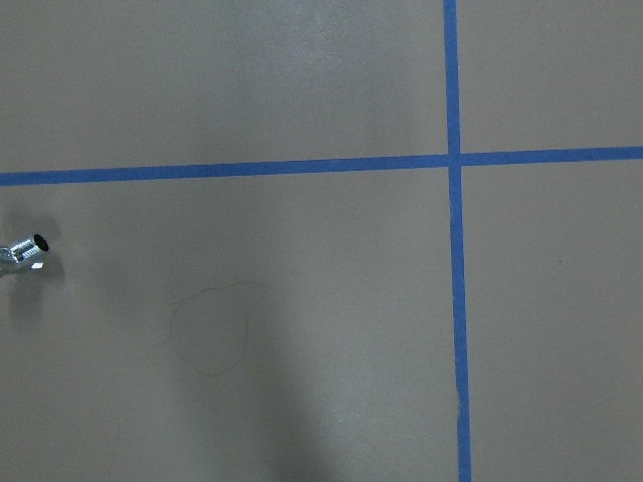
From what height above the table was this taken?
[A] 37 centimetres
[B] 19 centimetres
[A] 37 centimetres
